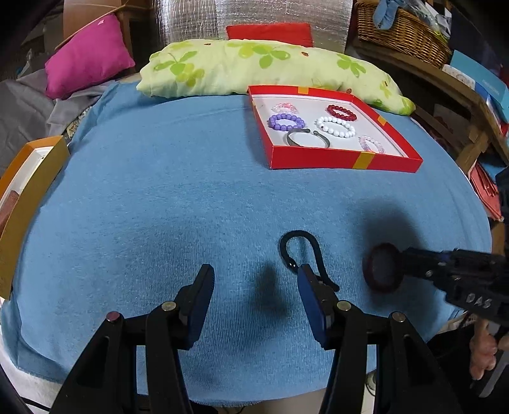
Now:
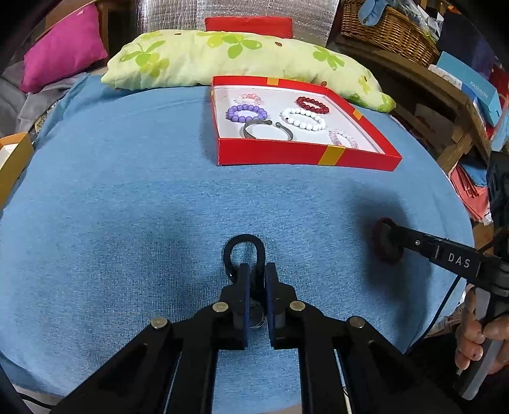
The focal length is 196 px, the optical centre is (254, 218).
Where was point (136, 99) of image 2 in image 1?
[174, 107]
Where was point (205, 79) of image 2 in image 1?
[240, 88]
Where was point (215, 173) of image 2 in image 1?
[268, 175]
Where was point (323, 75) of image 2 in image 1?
[347, 82]
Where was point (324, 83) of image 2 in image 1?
[349, 90]
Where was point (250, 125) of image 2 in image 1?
[291, 133]
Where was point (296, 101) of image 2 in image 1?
[327, 109]
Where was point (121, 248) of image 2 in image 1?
[189, 240]
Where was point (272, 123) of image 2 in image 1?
[310, 131]
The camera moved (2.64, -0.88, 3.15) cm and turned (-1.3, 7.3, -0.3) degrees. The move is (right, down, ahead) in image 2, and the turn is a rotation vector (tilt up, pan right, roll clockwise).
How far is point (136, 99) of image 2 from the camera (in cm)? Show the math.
In image 1: (174, 107)
Lens distortion: too large to triangulate
Depth: about 29.6 cm
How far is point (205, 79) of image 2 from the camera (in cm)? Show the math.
In image 1: (240, 88)
Lens distortion: too large to triangulate
Depth: about 32.5 cm
